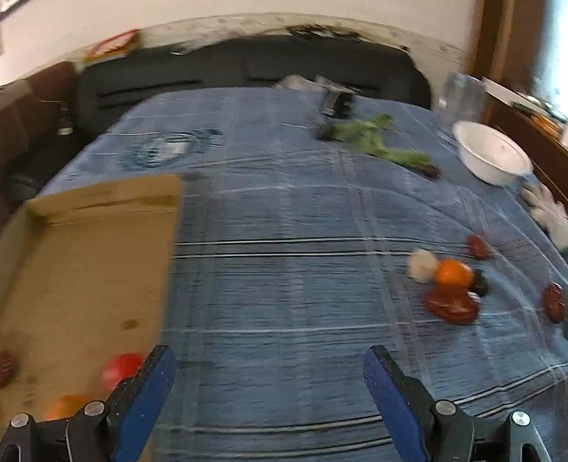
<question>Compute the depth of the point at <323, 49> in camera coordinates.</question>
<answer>It's about 44.1 inches away.</answer>
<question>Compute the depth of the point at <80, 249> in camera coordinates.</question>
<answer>It's about 8.9 inches away.</answer>
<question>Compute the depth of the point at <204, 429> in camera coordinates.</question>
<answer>It's about 5.1 inches away.</answer>
